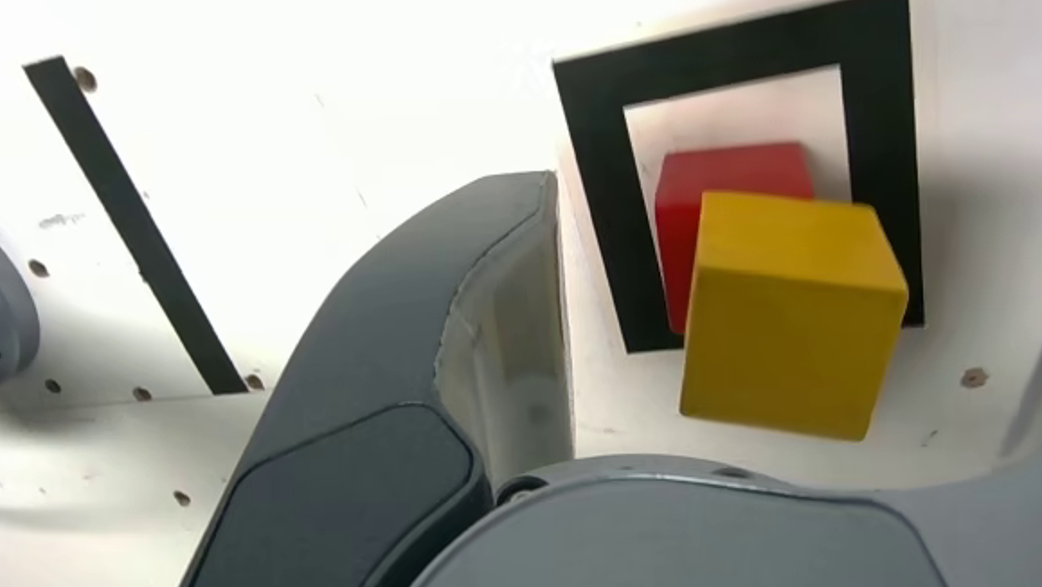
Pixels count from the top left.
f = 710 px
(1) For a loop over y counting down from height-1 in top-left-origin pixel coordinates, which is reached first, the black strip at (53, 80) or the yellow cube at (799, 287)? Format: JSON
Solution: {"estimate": "the yellow cube"}
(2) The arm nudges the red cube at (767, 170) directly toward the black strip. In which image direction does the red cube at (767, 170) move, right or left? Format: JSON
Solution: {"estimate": "left"}
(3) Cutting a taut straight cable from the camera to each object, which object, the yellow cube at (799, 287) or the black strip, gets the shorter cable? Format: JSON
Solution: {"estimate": "the yellow cube"}
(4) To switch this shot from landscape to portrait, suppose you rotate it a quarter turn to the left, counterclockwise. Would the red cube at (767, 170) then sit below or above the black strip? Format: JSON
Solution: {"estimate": "above"}
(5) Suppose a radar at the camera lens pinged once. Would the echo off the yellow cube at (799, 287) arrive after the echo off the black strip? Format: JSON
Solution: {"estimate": "no"}
